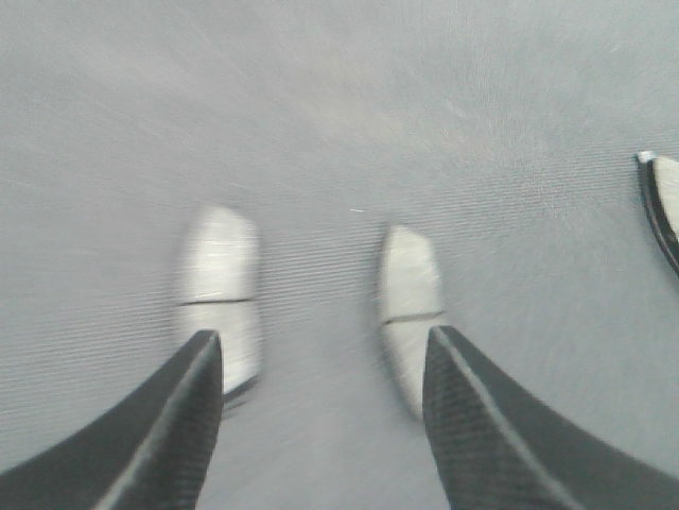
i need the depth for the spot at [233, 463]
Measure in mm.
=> 262 mm
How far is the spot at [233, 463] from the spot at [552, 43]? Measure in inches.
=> 14.6 in
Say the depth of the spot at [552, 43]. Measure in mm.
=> 406 mm
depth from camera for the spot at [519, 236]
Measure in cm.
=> 33.3 cm
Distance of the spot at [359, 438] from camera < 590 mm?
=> yep
